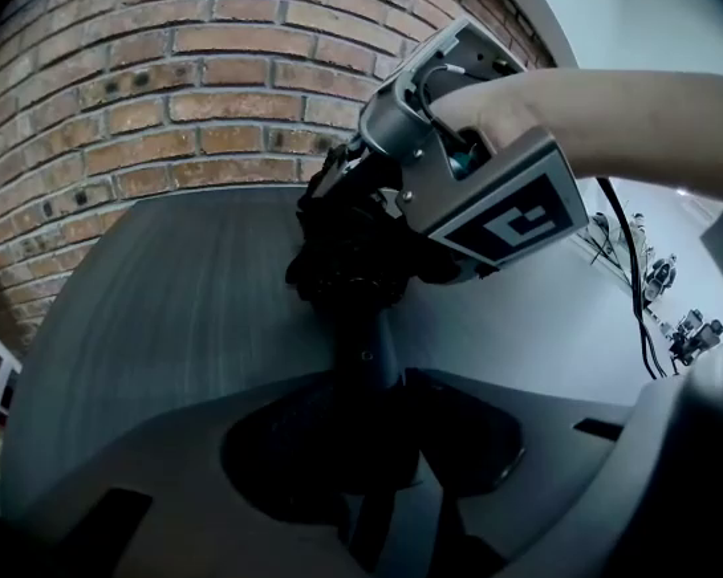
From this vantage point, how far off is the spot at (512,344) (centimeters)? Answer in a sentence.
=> Relative to the camera, the spot at (512,344) sits at a depth of 16.9 cm.
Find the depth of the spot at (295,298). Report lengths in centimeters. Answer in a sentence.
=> Measured from the camera, the spot at (295,298) is 16.3 cm away.
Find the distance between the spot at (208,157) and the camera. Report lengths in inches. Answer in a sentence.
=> The z-distance from the camera to the spot at (208,157) is 10.5 in.
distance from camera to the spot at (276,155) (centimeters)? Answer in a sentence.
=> Looking through the camera, the spot at (276,155) is about 32.0 cm away.
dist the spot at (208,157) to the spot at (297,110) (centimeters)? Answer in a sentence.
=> In the real scene, the spot at (208,157) and the spot at (297,110) are separated by 18.0 cm, point to point.
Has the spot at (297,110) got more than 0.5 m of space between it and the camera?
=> No.
